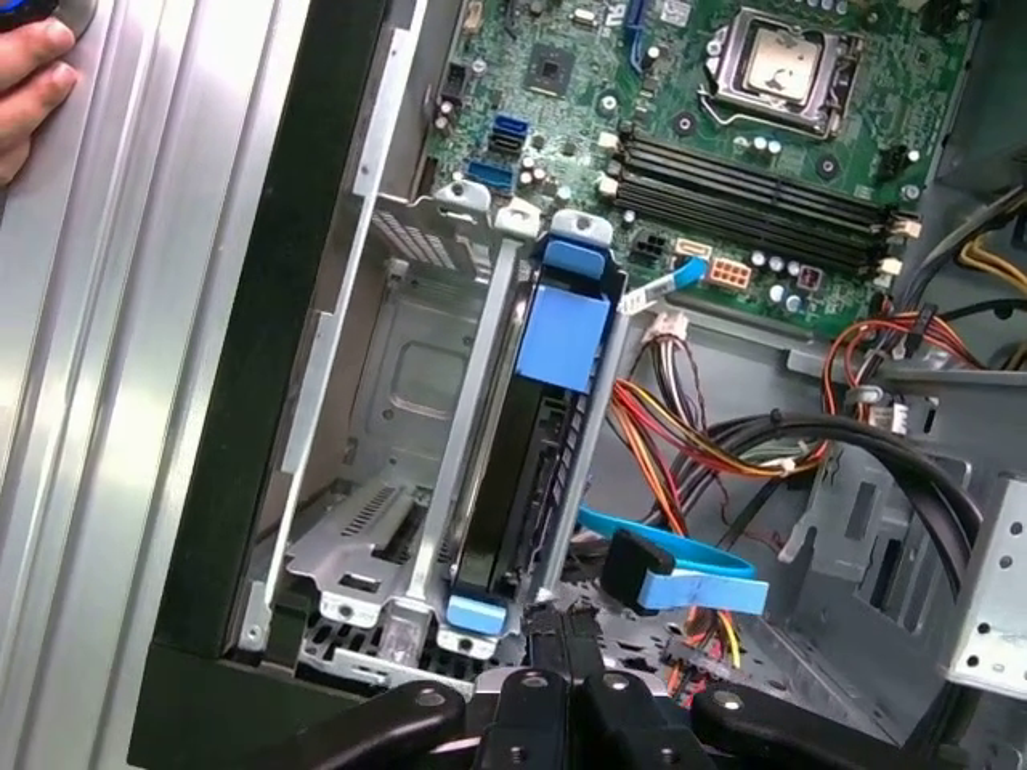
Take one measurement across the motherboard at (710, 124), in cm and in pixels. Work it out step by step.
Actual size ≈ 24.6 cm
Edges: (452, 60), (928, 179)
Apparent size = sqrt((928 - 452)^2 + (179 - 60)^2) = 491 px
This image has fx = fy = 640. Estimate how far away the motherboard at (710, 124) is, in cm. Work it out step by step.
Depth = focal length * actual size / apparent size = 640 * 24.6 / 491 = 32.1 cm
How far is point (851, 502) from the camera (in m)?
0.283
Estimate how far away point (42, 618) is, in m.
0.346
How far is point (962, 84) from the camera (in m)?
0.316
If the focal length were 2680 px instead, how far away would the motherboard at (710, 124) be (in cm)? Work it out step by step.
Depth = focal length * actual size / apparent size = 2680 * 24.6 / 491 = 134.3 cm
